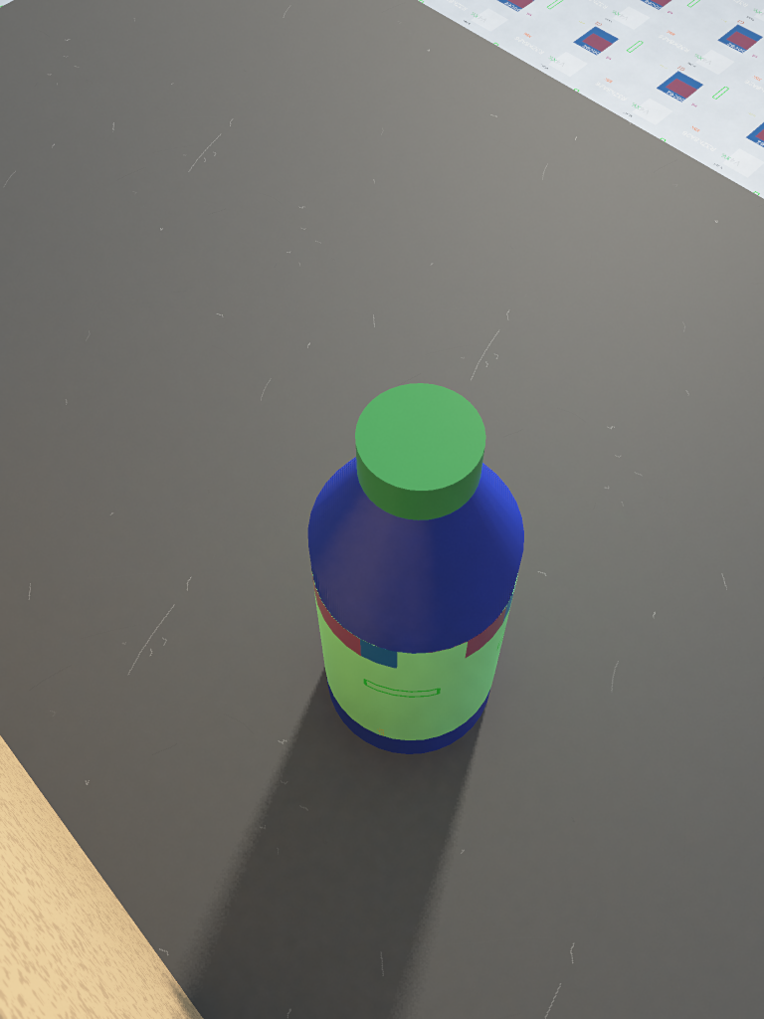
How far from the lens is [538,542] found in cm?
38.7

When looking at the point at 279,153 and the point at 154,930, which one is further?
the point at 279,153

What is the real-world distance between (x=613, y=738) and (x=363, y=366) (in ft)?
0.60

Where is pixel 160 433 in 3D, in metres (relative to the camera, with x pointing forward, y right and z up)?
(0.414, -0.090, 0.031)

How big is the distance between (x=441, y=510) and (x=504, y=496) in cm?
3.7

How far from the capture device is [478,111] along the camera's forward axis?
0.51 meters

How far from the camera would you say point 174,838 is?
0.33 meters

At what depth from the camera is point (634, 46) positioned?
5.769ft

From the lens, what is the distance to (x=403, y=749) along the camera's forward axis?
1.123 ft

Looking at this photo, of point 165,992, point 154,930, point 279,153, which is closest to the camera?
point 165,992

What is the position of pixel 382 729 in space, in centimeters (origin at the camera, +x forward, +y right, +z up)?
(32.9, 0.0, -7.1)

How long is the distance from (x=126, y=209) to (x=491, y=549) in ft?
1.01

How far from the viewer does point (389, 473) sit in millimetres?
230

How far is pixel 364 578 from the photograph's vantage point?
0.836ft

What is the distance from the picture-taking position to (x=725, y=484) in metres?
0.40

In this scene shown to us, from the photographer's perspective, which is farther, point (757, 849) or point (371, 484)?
point (757, 849)

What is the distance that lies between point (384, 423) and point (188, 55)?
1.268 ft

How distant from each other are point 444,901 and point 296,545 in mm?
138

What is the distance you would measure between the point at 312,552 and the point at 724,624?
17.7cm

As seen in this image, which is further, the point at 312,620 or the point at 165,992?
the point at 312,620

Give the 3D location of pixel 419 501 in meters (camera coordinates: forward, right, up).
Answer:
(0.231, 0.008, 0.002)

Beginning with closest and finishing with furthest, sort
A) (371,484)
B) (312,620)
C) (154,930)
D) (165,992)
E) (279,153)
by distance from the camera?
(371,484) < (165,992) < (154,930) < (312,620) < (279,153)

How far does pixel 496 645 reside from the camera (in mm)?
299
